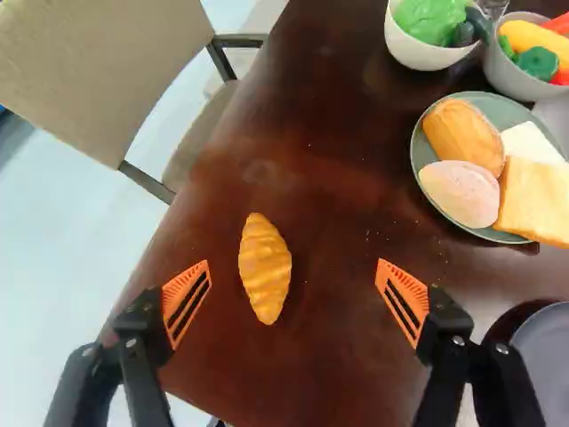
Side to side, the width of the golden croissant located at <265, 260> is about 0.06 m.
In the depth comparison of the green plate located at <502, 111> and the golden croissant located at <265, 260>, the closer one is the golden croissant.
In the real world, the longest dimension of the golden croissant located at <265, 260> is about 0.13 m.
